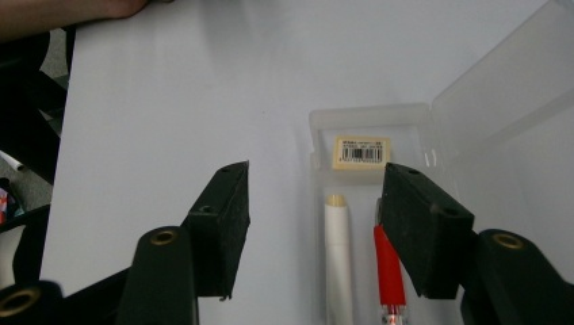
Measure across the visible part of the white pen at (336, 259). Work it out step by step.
Actual size: about 1.4 cm
Edges: (325, 260), (351, 259)
Size in the image = sqrt((351 - 325)^2 + (260 - 259)^2) = 26 px
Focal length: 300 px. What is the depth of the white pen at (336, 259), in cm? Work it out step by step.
Distance from the camera = focal length * actual size / size in the image = 300 * 1.4 / 26 = 16.2 cm
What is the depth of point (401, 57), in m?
0.217
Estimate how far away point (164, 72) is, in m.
0.246
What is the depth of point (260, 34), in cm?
24.9
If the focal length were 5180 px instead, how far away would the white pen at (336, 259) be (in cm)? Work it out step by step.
Distance from the camera = focal length * actual size / size in the image = 5180 * 1.4 / 26 = 278.9 cm
